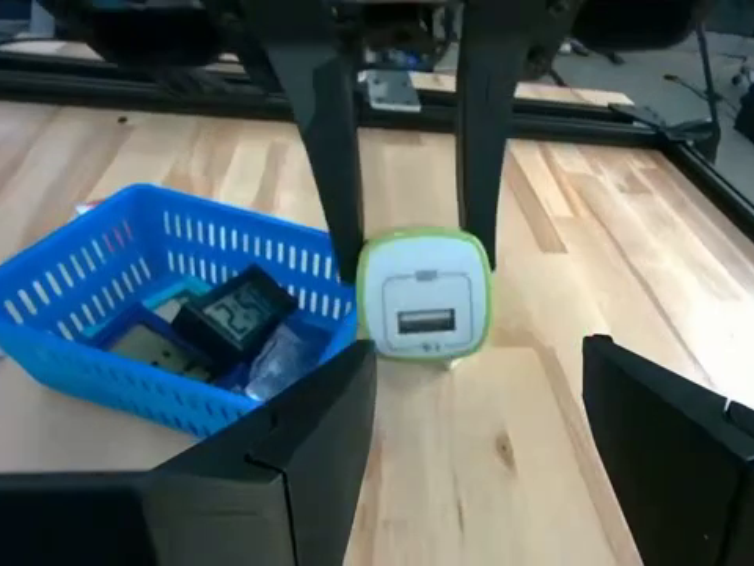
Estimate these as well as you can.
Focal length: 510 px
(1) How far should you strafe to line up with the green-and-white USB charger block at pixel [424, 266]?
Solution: 14 mm left to line up with the green-and-white USB charger block at pixel [424, 266].
